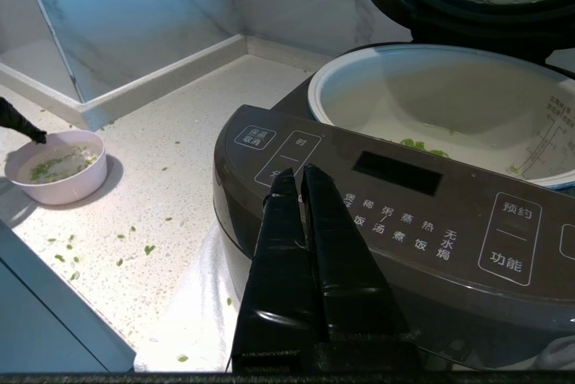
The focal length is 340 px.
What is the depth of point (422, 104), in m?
0.371
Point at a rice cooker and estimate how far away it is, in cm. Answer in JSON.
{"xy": [459, 135], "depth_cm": 36.5}
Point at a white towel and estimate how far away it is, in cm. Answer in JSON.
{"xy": [191, 335], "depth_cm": 28.7}
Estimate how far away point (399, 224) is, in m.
0.146
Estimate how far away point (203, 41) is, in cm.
67.1
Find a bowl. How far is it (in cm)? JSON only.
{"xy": [56, 169], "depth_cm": 43.6}
